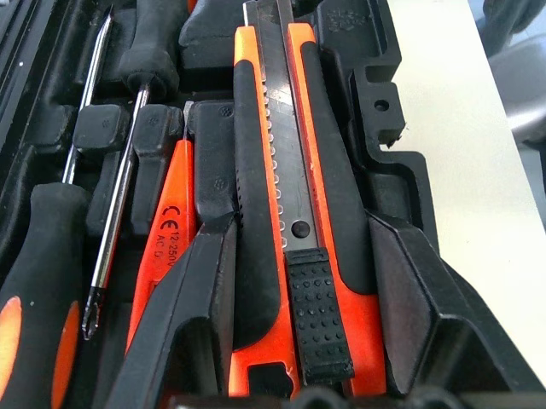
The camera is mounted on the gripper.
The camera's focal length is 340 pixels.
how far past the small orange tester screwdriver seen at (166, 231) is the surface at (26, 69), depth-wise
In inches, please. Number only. 1.1
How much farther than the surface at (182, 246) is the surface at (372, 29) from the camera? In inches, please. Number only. 1.1
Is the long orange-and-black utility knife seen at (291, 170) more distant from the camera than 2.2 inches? Yes
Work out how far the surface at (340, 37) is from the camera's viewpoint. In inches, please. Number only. 5.0
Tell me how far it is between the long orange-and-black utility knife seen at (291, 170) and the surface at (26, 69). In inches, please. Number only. 4.4
